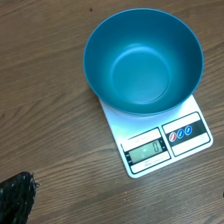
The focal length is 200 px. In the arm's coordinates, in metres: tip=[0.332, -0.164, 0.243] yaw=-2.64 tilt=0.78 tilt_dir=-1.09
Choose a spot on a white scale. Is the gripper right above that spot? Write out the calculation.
White scale: pixel (162, 146)
Where the gripper would land: (130, 181)
Error right in the image ≈ 0.052 m
Error up in the image ≈ 0.054 m
Image right, in the arm's axes = (cos(yaw), sin(yaw)) = (cos(-2.64), sin(-2.64)) = (-0.877, -0.481)
Image up, in the arm's axes = (-sin(yaw), cos(yaw)) = (0.481, -0.877)
Move = error right × image right + error up × image up = 0.052 × (-0.877, -0.481) + 0.054 × (0.481, -0.877) = (-0.020, -0.072) m
Goal = tip + move = (0.332, -0.164) + (-0.020, -0.072) = (0.312, -0.236) m
Length of the move = √((-0.020)² + (-0.072)²) = 0.075 m
Lined up (within 0.02 m)? 0.075 ≥ 0.02, so no
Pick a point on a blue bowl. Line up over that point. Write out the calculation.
Blue bowl: pixel (142, 61)
Where the gripper would land: (130, 181)
Error right in the image ≈ 0.020 m
Error up in the image ≈ 0.199 m
Image right, in the arm's axes = (cos(yaw), sin(yaw)) = (cos(-2.64), sin(-2.64)) = (-0.877, -0.481)
Image up, in the arm's axes = (-sin(yaw), cos(yaw)) = (0.481, -0.877)
Move = error right × image right + error up × image up = 0.020 × (-0.877, -0.481) + 0.199 × (0.481, -0.877) = (0.078, -0.184) m
Goal = tip + move = (0.332, -0.164) + (0.078, -0.184) = (0.410, -0.348) m
Length of the move = √(0.078² + (-0.184)²) = 0.200 m
Lined up before moving (within 0.02 m)? 0.200 ≥ 0.02, so no
